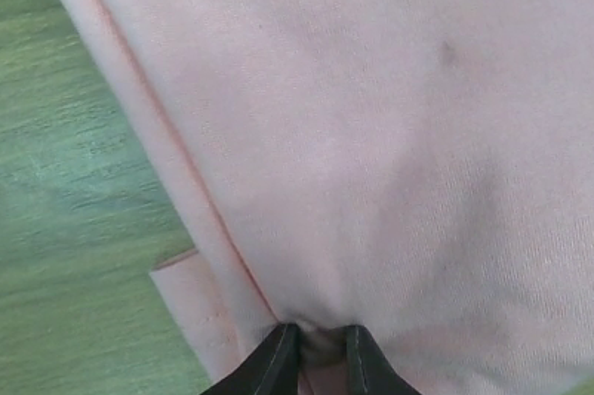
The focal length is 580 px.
**Question:** Is the tool tip left of the pink cloth located at (504, 138)?
A) Yes
B) No
**Answer:** A

**Question:** What's the depth to the pink cloth located at (504, 138)?
A) 145 mm
B) 70 mm
C) 302 mm
**Answer:** A

